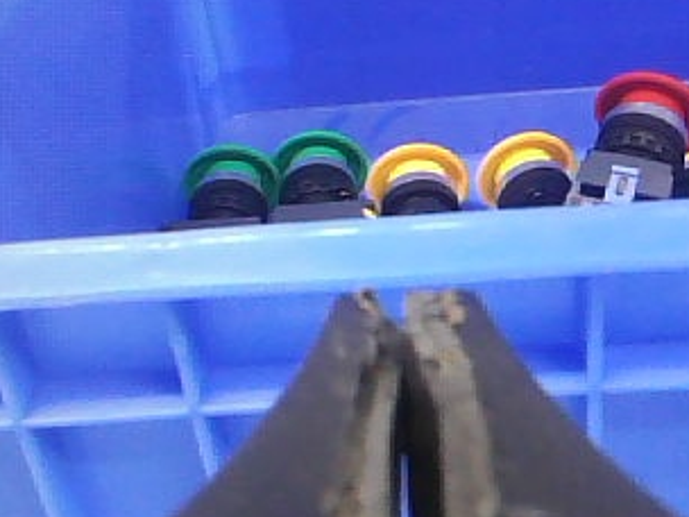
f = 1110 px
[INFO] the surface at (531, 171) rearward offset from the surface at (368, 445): 314 mm
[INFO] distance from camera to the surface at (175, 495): 208 mm
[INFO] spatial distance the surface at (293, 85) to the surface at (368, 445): 420 mm
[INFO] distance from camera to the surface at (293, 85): 497 mm
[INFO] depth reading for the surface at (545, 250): 165 mm
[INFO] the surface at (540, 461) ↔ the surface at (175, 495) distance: 135 mm
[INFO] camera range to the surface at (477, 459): 84 mm
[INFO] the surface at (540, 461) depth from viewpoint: 83 mm
